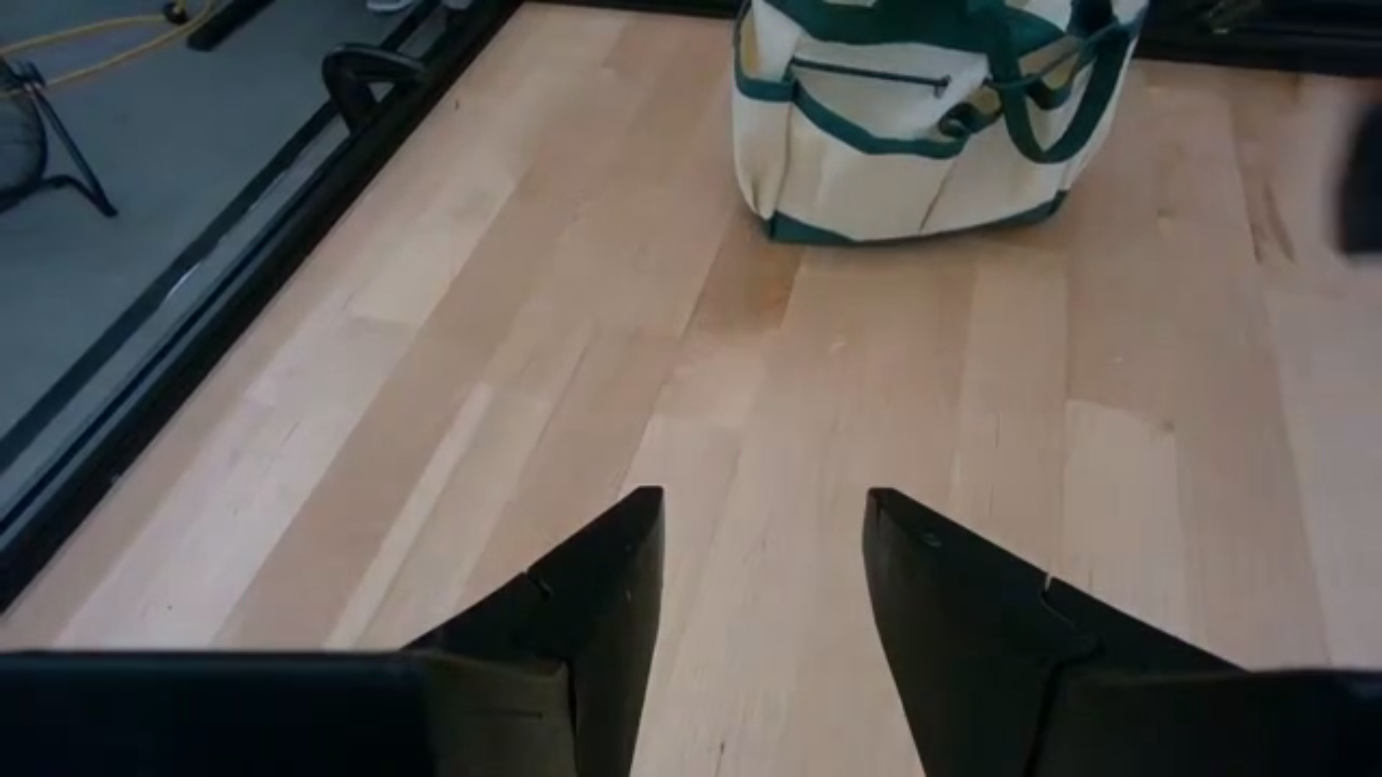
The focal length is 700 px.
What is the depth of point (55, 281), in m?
1.712
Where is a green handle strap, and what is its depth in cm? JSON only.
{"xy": [1110, 42], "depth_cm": 29.8}
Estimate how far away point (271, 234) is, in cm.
40.6
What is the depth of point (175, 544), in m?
0.315
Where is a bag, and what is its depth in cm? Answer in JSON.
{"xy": [923, 106], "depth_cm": 30.8}
